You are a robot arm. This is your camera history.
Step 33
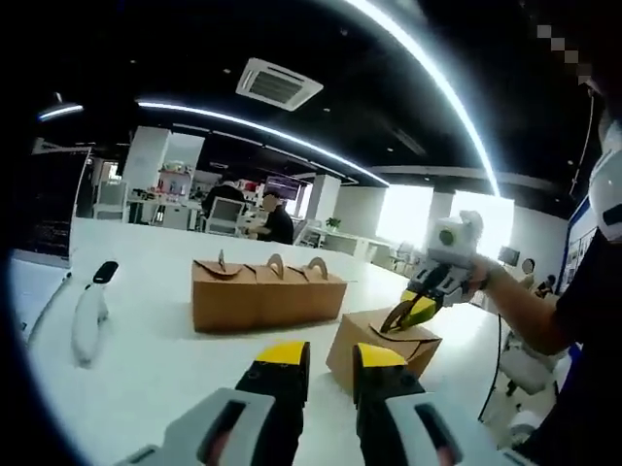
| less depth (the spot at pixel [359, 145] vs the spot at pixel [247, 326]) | spot at pixel [247, 326] |
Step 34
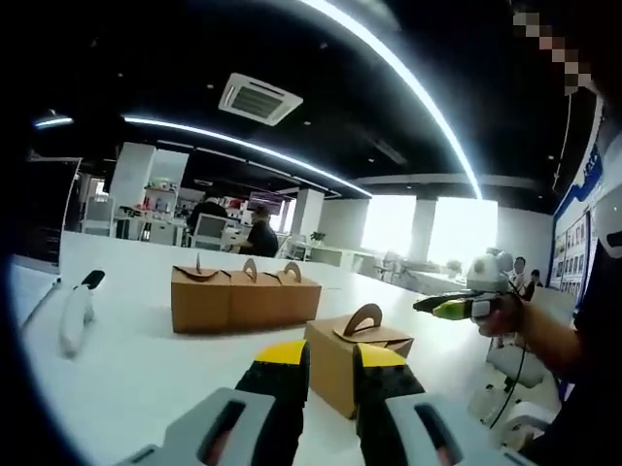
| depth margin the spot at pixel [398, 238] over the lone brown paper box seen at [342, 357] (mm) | 4627 |
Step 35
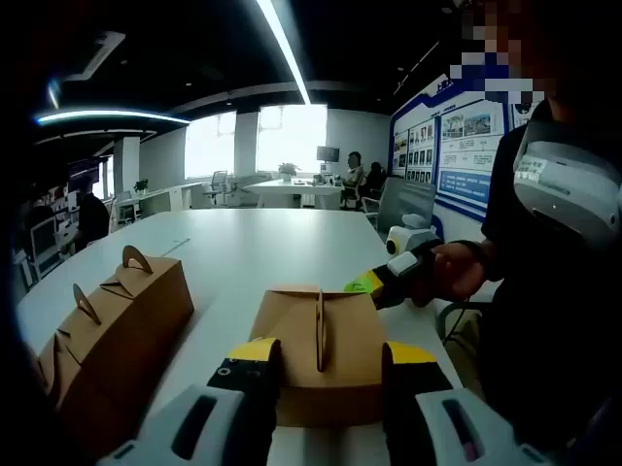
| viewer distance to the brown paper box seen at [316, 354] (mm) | 107 |
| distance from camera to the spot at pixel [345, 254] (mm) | 465 |
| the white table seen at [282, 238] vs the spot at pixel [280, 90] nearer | white table seen at [282, 238] |
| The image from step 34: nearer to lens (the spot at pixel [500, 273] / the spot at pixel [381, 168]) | spot at pixel [500, 273] |
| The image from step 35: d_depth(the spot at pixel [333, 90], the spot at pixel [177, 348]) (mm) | 2921 |
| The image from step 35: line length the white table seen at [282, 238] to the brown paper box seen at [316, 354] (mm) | 463 |
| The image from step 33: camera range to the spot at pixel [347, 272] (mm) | 882 |
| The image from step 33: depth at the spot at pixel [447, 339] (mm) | 393 |
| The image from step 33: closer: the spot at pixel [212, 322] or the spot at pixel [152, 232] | spot at pixel [212, 322] |
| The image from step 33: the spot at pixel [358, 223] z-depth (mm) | 5482 |
